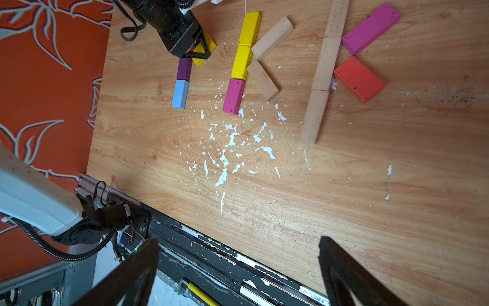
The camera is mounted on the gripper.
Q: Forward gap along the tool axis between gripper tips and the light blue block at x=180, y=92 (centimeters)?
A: approximately 34.8 centimeters
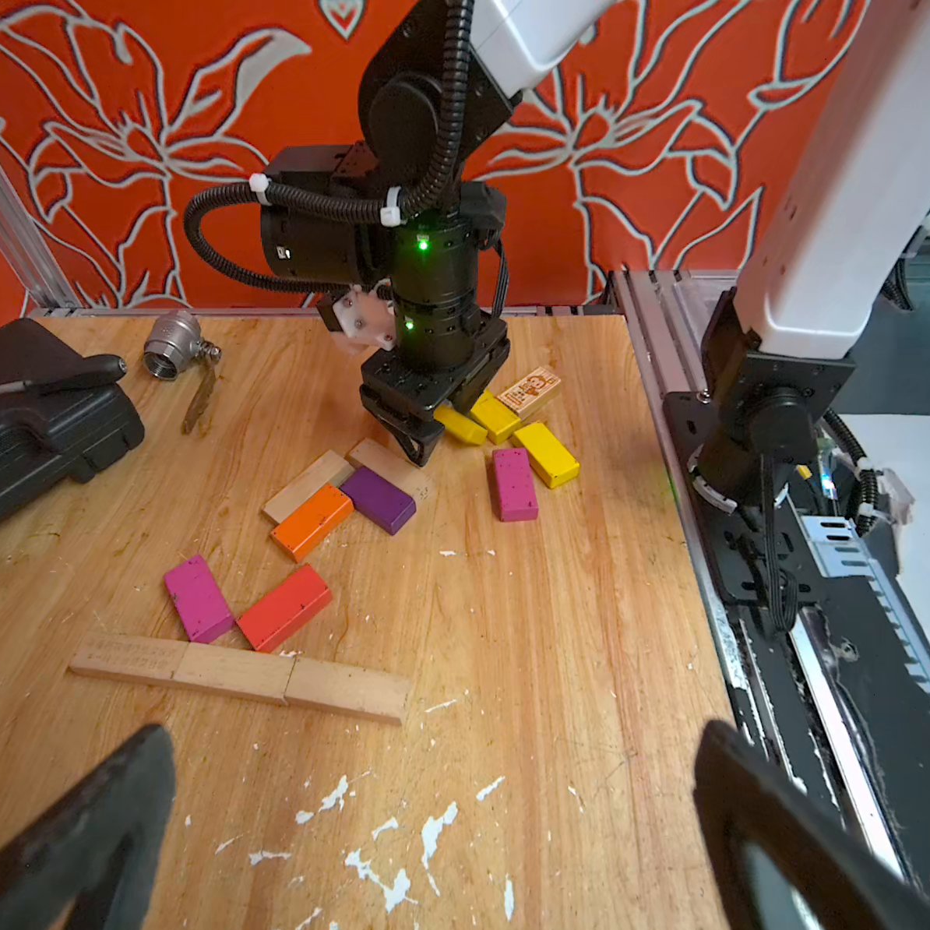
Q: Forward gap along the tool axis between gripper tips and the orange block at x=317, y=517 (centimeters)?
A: approximately 28.7 centimeters
